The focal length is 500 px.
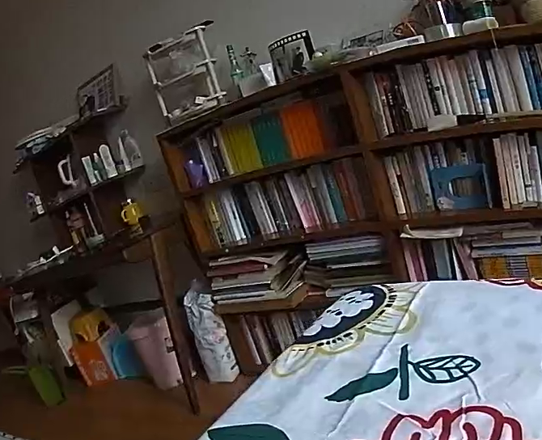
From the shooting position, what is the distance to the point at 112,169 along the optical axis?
87.23 inches

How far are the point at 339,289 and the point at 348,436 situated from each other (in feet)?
4.548

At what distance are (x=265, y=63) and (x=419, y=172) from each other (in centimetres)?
69.6

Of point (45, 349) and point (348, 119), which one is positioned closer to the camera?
point (348, 119)

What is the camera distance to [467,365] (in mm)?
373

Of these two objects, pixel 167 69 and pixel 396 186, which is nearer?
pixel 396 186

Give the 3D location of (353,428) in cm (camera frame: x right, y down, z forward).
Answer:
(6.1, 15.5, 34.6)

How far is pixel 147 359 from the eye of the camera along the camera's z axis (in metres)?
2.193

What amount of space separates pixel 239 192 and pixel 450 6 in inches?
39.54

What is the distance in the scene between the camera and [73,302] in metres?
2.757

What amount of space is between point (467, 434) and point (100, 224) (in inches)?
88.57

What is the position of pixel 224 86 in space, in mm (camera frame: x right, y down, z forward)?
(-180, -511, 1841)

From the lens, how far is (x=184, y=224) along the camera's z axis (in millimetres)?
1992

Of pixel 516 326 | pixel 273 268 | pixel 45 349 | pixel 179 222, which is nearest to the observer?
pixel 516 326

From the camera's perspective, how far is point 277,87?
1.618 meters

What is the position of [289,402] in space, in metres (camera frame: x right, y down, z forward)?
(0.015, 0.160, 0.418)

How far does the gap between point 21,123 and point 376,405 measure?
2.986 metres

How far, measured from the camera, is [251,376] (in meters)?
2.055

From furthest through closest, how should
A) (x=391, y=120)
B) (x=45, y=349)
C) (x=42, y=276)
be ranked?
(x=45, y=349), (x=42, y=276), (x=391, y=120)

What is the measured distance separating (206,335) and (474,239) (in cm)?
114.3

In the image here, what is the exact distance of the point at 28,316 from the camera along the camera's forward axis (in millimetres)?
2802

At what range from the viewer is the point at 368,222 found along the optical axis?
1.590 meters

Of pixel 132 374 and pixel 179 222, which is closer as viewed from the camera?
pixel 179 222
